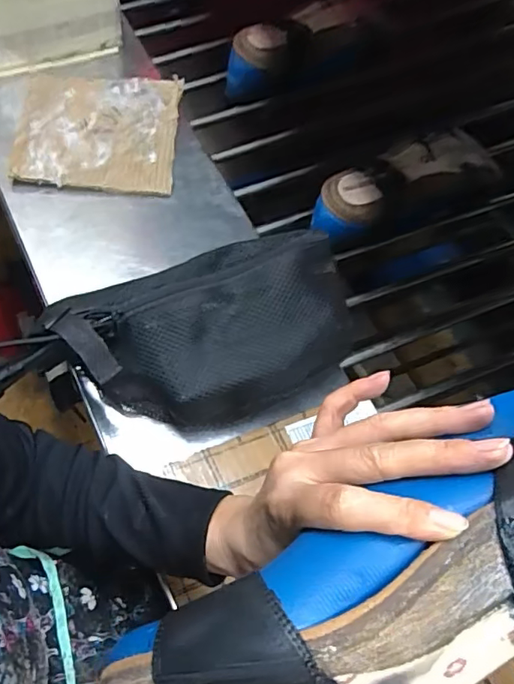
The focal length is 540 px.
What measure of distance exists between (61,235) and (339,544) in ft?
1.568

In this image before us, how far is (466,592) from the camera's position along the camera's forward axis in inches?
7.62

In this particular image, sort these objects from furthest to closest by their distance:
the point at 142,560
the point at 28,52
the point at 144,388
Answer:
the point at 28,52 > the point at 144,388 > the point at 142,560

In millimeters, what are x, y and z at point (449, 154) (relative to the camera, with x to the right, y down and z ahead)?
(200, -191, 703)

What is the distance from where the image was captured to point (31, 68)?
0.721 m

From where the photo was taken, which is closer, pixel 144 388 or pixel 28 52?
pixel 144 388

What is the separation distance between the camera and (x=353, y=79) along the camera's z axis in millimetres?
887

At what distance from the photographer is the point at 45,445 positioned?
36.1 cm

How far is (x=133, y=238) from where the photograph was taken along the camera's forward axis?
585 mm

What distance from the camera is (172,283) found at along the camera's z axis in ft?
1.485

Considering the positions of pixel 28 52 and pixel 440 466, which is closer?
pixel 440 466

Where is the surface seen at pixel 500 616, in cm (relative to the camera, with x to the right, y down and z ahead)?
(8.8, 10.3, 19.8)

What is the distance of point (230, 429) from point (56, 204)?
0.322 m

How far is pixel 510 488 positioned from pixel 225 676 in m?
0.128

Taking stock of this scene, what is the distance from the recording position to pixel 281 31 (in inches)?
30.32

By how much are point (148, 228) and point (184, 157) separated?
0.373ft

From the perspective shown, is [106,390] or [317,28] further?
[317,28]

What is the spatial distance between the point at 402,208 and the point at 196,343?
0.349 m

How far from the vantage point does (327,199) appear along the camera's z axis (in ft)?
2.111

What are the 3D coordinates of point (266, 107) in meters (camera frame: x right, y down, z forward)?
(-0.001, -0.297, 0.817)

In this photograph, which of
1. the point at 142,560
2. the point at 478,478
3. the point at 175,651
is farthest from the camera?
the point at 142,560

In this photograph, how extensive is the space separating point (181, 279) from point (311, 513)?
281mm

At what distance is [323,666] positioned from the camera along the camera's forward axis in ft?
0.563
